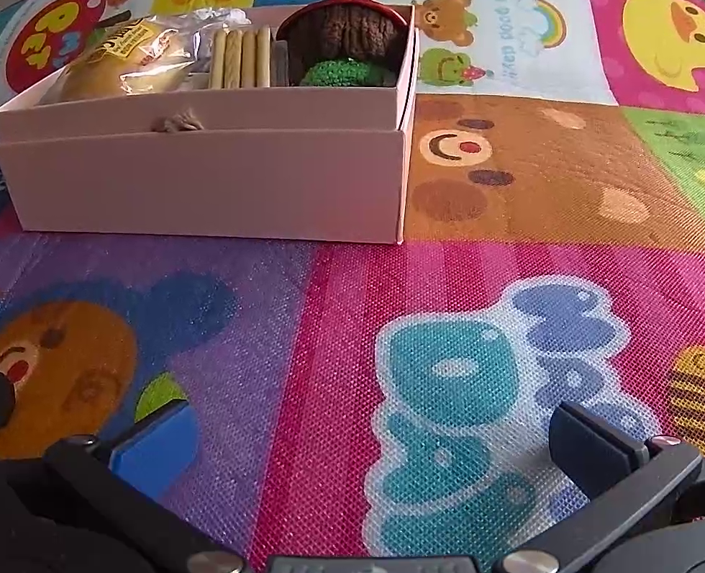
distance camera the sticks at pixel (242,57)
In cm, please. 25.0 centimeters
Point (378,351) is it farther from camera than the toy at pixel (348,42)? no
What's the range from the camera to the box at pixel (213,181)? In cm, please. 21.3 centimeters
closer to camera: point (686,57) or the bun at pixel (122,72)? the bun at pixel (122,72)
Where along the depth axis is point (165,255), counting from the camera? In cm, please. 22.5 centimeters
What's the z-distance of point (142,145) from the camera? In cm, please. 20.6 centimeters
